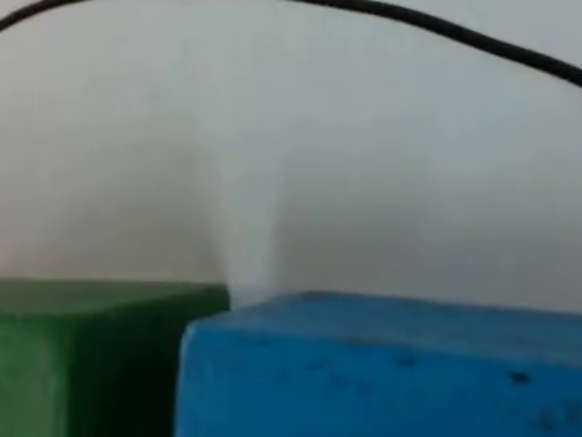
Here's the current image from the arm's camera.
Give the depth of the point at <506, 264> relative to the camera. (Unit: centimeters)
Around 14.4 centimeters.
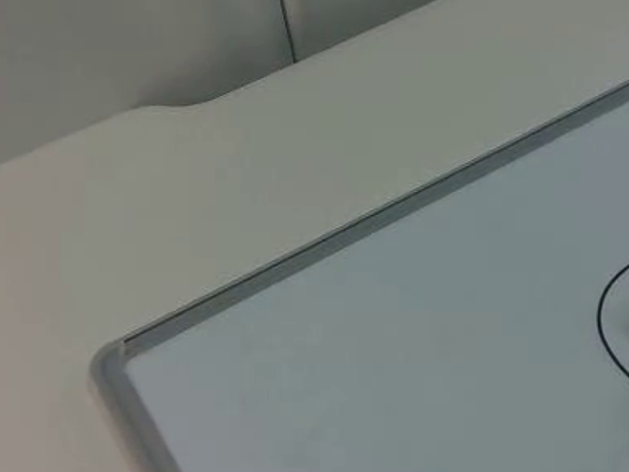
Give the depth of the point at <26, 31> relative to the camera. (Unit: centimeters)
Around 66.6 centimeters.
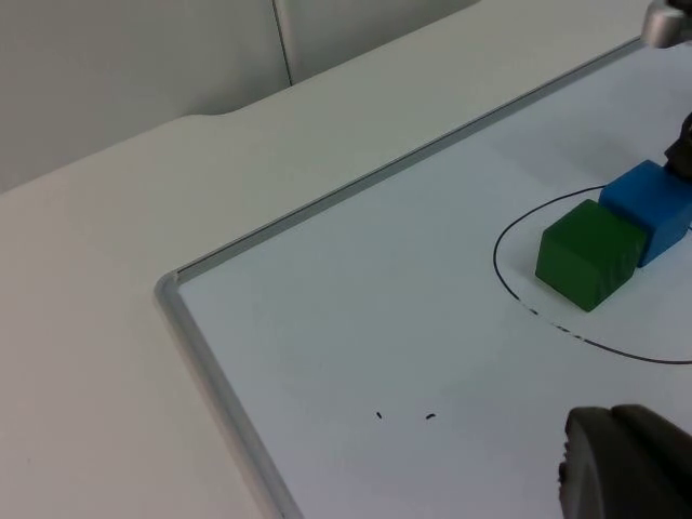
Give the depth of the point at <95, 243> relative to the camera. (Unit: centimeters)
Around 59.1 centimeters.
